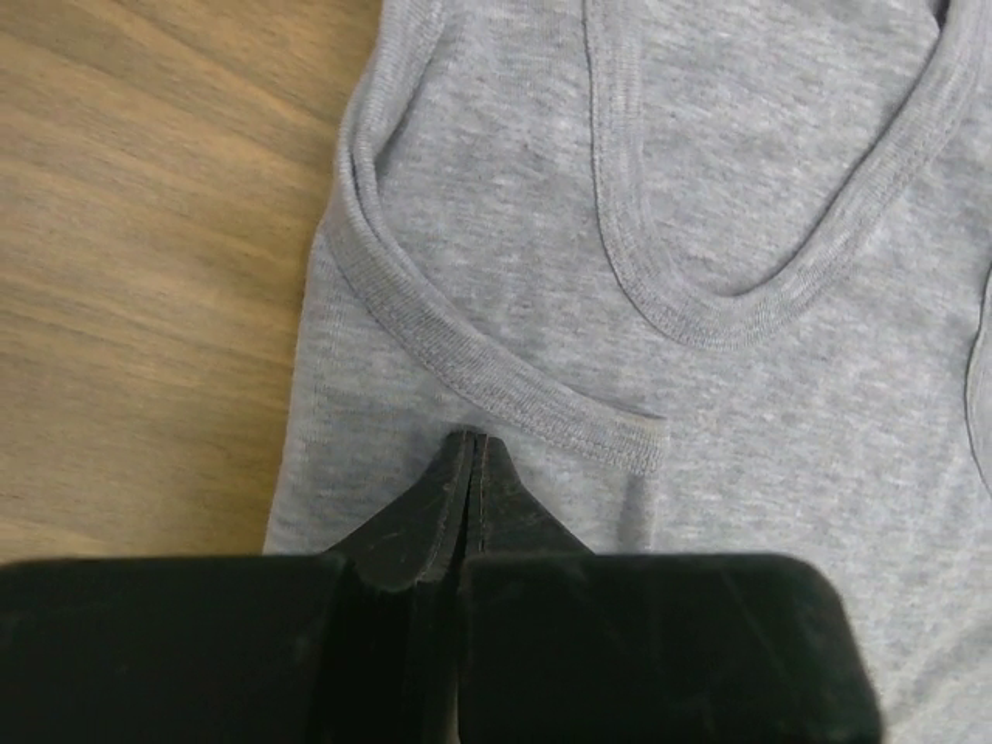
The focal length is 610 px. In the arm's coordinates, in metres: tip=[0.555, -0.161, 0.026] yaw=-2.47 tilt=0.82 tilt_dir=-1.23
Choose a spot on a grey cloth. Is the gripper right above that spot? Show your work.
Grey cloth: at (667, 244)
Spot straight below the gripper: (473, 444)
Error right in the image ≈ 0.052 m
Error up in the image ≈ 0.051 m
Image right, in the arm's axes = (cos(yaw), sin(yaw)) = (cos(-2.47), sin(-2.47)) = (-0.783, -0.622)
Image up, in the arm's axes = (-sin(yaw), cos(yaw)) = (0.622, -0.783)
Move = error right * image right + error up * image up = 0.052 * (-0.783, -0.622) + 0.051 * (0.622, -0.783) = (-0.009, -0.072) m
Target = tip + move = (0.555, -0.161) + (-0.009, -0.072) = (0.546, -0.233) m
Length of the move = sqrt((-0.009)^2 + (-0.072)^2) = 0.073 m
Lined up (within 0.02 m)? 0.073 >= 0.02, so no
